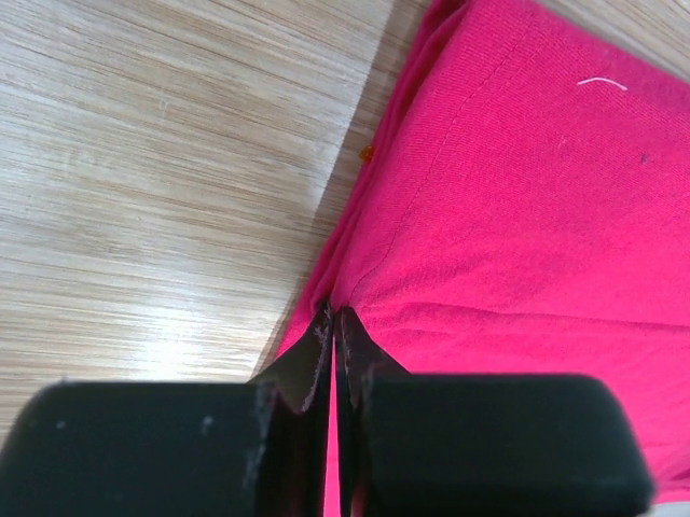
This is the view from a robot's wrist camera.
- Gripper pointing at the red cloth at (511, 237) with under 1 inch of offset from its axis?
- No.
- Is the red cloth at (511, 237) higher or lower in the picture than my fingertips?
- Higher.
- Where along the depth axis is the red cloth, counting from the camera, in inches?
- About 5.9 inches.
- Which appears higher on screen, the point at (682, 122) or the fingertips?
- The point at (682, 122).
